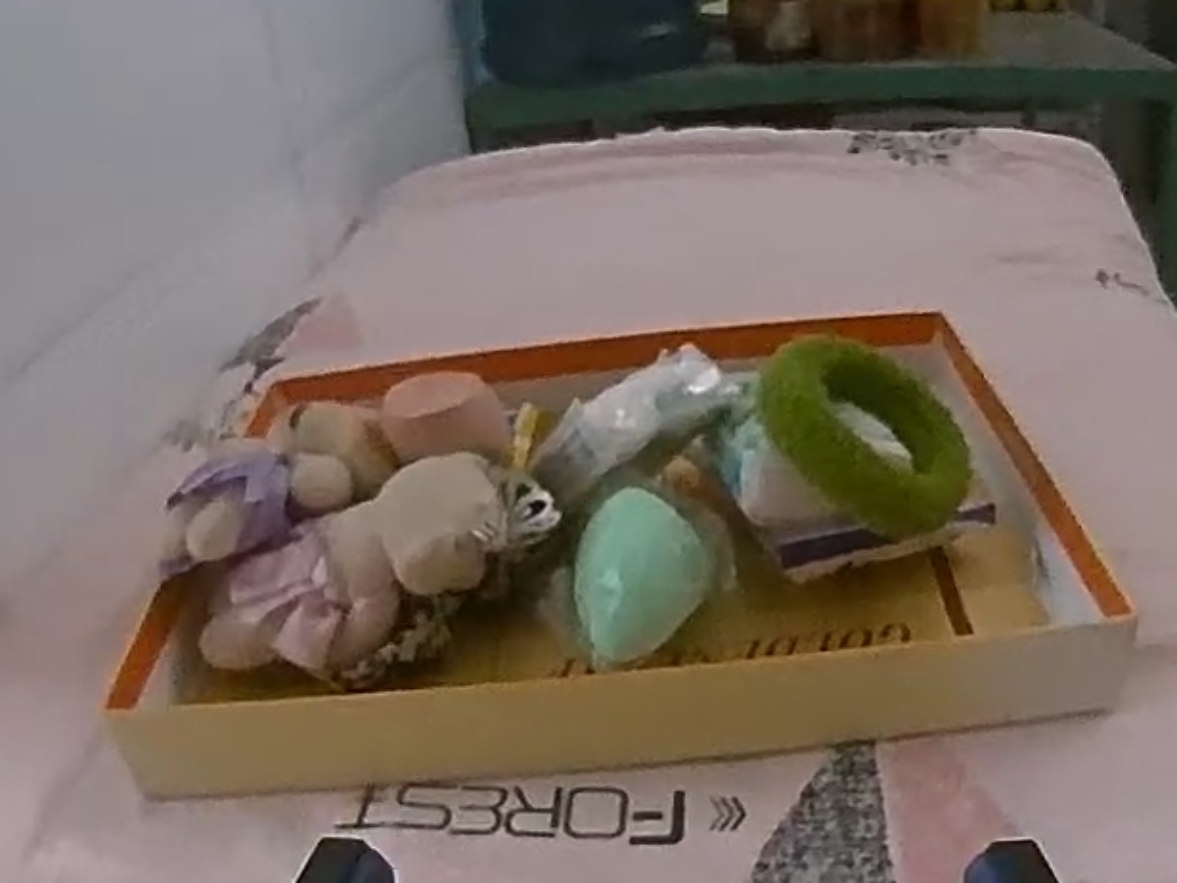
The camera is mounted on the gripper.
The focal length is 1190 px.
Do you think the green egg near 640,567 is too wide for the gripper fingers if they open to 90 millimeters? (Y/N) N.
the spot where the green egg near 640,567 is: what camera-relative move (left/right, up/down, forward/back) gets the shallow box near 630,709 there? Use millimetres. Right by 1 millimeter, up by 38 millimeters and forward by 32 millimeters.
